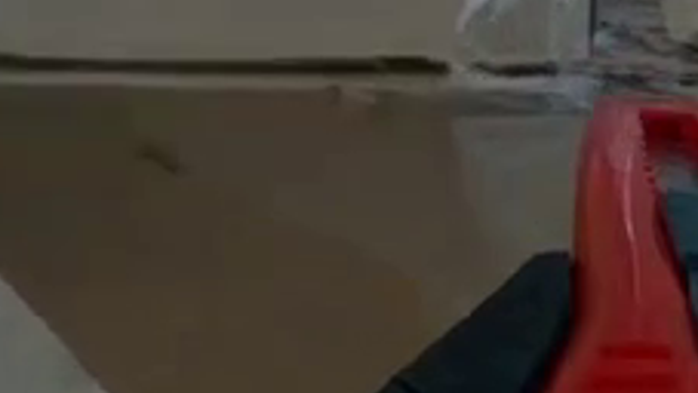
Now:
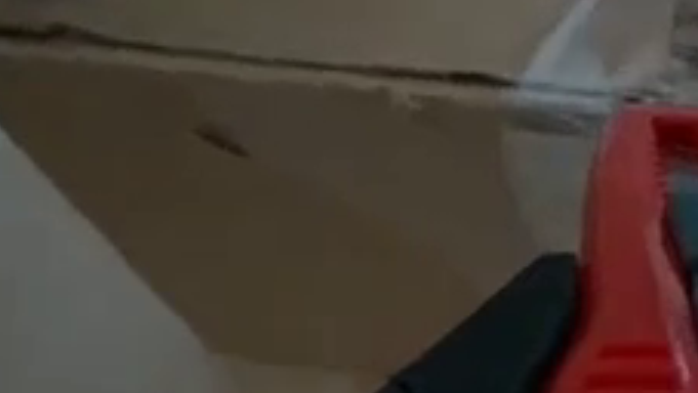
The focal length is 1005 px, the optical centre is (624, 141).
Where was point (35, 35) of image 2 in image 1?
moved
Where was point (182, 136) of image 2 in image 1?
moved
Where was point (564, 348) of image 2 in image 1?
on the gripper
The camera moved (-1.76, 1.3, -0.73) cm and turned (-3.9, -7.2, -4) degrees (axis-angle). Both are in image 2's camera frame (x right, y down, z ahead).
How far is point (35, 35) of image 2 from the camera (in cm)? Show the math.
Same point in image 1: it moved, so can't triangulate
Depth ≈ 18.7 cm
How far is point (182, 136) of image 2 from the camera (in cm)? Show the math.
Same point in image 1: it moved, so can't triangulate
Depth ≈ 20.6 cm
